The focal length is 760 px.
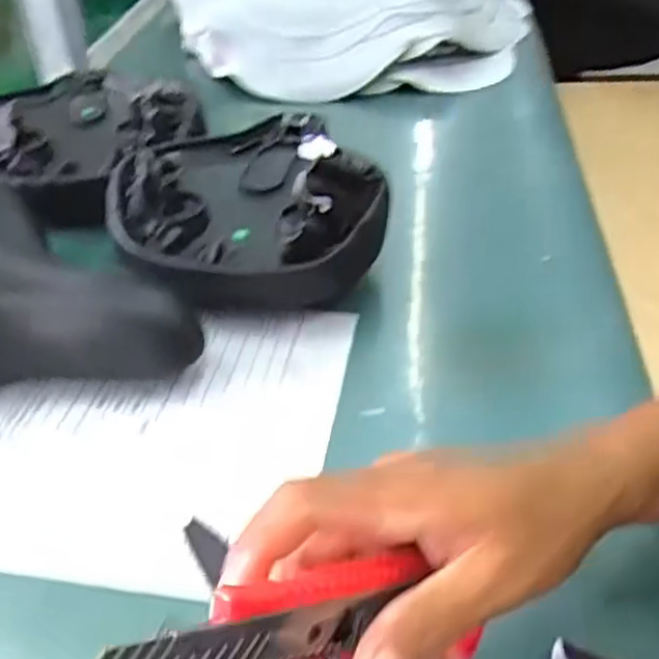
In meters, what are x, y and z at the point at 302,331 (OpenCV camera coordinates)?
(-0.017, 0.001, 0.484)

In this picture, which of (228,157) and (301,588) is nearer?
(301,588)

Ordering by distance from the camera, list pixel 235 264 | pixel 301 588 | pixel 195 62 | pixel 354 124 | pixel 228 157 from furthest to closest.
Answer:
pixel 195 62, pixel 354 124, pixel 228 157, pixel 235 264, pixel 301 588

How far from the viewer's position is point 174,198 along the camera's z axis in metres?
0.493

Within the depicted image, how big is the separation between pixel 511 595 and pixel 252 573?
7.9cm

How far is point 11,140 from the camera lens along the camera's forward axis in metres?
0.566

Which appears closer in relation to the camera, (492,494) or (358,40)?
(492,494)

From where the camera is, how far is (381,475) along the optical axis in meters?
0.240

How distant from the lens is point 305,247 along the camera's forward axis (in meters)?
0.459

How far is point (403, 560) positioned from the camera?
24.8cm

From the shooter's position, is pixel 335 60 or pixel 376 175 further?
pixel 335 60

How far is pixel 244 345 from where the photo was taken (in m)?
0.466

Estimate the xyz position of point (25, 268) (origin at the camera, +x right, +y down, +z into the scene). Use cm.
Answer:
(-17.7, -3.6, 44.2)

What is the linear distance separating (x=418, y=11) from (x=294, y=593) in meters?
0.779

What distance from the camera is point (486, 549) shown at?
0.769ft

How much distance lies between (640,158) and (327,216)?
92.9 cm

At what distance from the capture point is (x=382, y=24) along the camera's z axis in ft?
2.627

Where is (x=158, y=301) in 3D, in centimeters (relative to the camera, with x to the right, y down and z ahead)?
(-9.8, -1.6, 43.4)

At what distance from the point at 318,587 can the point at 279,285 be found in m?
0.269

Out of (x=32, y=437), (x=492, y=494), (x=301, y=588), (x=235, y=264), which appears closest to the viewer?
(x=301, y=588)

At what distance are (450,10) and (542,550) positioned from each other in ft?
2.650

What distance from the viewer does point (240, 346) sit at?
1.526ft

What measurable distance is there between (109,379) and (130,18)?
81.8 centimetres
